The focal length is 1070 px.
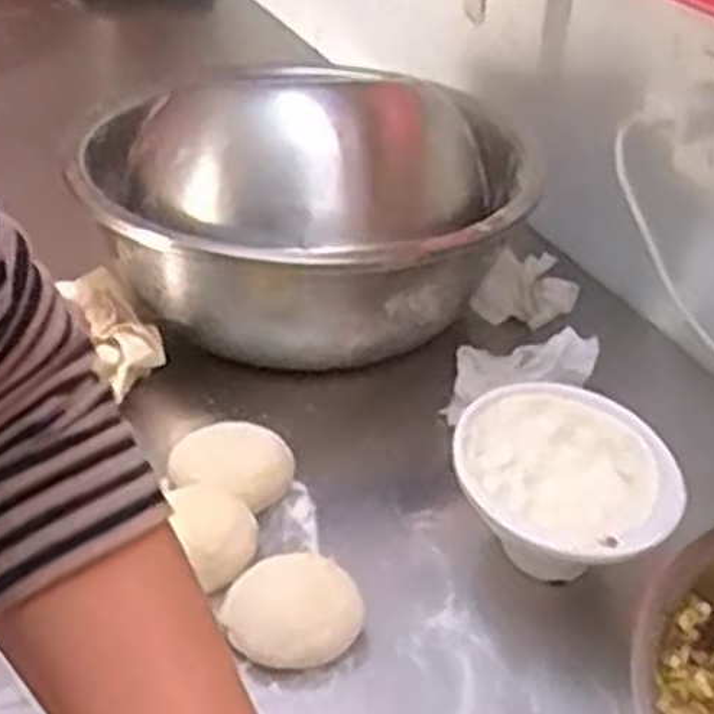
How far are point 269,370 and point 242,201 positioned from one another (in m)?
0.114

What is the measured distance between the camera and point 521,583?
591mm

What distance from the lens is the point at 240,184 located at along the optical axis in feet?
2.275

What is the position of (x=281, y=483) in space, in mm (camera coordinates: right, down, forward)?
(-43, 71, 613)

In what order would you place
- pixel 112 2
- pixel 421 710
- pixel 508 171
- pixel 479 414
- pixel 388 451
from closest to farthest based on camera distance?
pixel 421 710
pixel 479 414
pixel 388 451
pixel 508 171
pixel 112 2

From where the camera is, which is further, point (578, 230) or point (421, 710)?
point (578, 230)

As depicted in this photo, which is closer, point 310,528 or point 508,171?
point 310,528

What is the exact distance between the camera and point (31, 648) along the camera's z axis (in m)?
0.383

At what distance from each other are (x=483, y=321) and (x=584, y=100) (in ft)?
0.653

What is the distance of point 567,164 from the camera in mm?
875

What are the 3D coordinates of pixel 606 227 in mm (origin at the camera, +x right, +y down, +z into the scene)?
(202, -105, 860)

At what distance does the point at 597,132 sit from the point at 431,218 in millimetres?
211

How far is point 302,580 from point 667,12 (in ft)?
1.420

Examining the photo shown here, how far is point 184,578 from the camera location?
398mm

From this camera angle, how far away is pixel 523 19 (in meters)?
0.853

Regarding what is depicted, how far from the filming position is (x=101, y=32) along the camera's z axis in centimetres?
148.1

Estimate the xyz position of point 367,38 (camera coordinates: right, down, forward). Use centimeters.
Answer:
(1.2, -33.5, 111.4)

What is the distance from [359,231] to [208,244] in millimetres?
110

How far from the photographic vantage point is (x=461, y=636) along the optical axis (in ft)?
1.816

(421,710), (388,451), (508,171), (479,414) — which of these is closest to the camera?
(421,710)

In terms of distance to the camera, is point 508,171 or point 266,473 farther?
point 508,171

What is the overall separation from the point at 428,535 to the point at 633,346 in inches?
11.56

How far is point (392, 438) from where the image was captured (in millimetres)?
678
